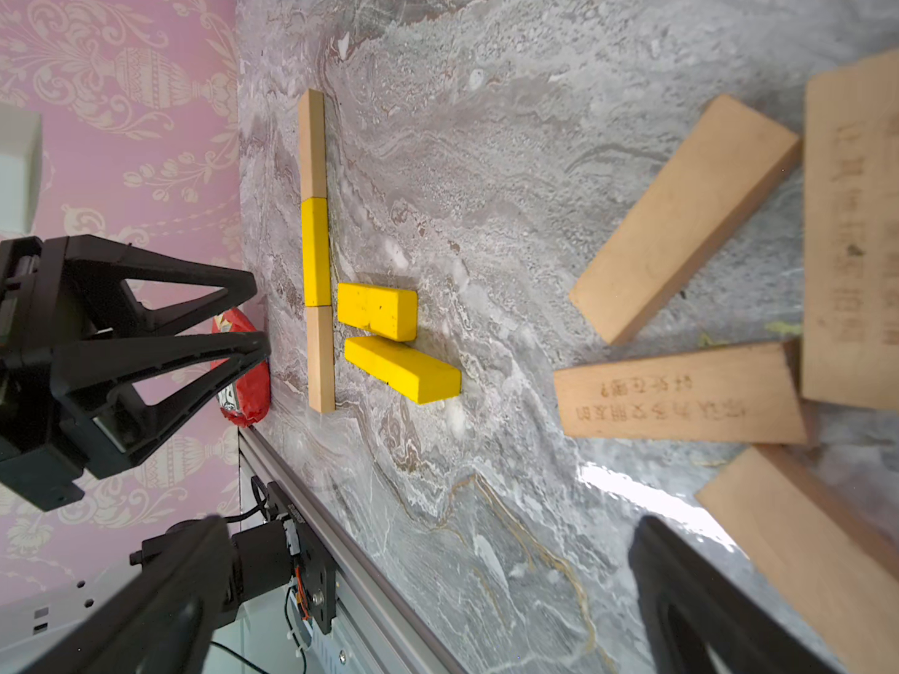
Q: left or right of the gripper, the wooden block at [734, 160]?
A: right
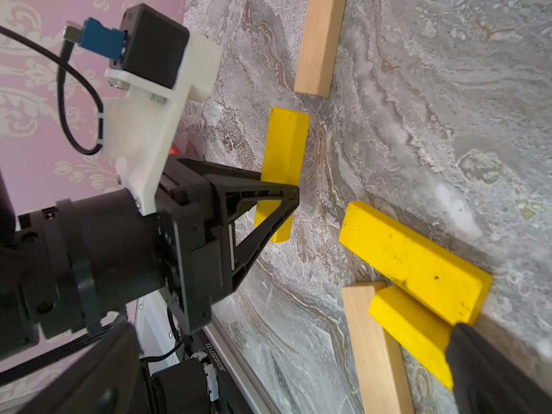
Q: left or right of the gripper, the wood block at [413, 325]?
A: right
